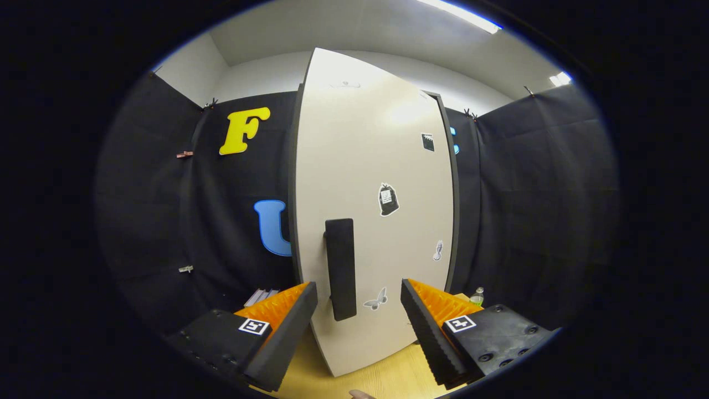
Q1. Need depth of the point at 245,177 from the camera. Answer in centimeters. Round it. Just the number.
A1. 75

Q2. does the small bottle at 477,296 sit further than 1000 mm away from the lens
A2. no

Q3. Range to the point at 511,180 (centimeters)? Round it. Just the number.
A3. 82

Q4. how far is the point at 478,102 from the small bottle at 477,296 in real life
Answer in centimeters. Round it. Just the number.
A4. 163

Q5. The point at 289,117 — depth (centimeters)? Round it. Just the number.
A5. 79

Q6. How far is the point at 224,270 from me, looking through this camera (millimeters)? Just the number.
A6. 719

